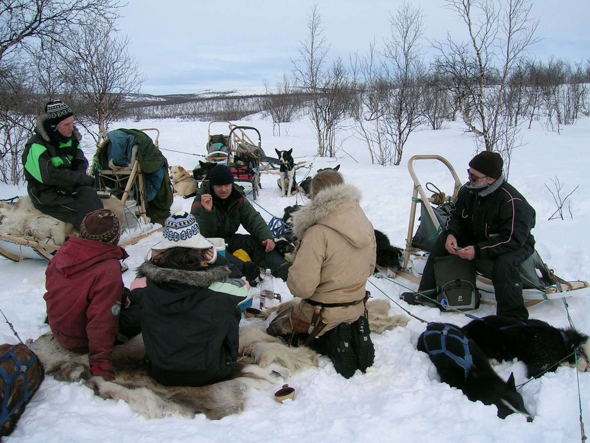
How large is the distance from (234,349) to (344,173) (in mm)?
7337

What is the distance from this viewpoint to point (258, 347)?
7.87 feet

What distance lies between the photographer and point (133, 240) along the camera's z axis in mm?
4570

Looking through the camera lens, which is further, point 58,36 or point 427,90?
point 427,90

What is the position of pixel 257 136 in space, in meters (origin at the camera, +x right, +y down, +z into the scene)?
(-1.79, -4.00, 17.59)

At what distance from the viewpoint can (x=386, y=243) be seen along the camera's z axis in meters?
4.00

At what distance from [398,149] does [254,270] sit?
8.31m

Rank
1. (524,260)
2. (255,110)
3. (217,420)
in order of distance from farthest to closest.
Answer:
(255,110)
(524,260)
(217,420)

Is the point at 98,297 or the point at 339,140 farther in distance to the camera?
the point at 339,140

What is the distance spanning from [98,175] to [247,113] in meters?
30.5

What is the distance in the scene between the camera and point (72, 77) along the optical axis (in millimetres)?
9617

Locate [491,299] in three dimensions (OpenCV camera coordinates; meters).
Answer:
(1.73, 0.69, 3.28)

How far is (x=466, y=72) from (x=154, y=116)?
37518mm

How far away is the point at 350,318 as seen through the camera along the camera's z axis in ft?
7.73

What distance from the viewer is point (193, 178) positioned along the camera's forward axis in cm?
788

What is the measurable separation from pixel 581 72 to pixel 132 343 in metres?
26.1

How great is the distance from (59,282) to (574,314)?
355cm

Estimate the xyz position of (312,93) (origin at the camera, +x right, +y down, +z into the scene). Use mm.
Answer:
(603, -4434, 12875)

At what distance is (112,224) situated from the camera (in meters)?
2.18

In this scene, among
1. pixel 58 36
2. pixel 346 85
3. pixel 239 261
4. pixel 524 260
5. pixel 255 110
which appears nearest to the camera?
pixel 524 260

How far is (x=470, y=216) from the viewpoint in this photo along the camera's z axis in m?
3.27

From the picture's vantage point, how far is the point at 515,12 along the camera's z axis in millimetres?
6449

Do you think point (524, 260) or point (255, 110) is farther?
point (255, 110)
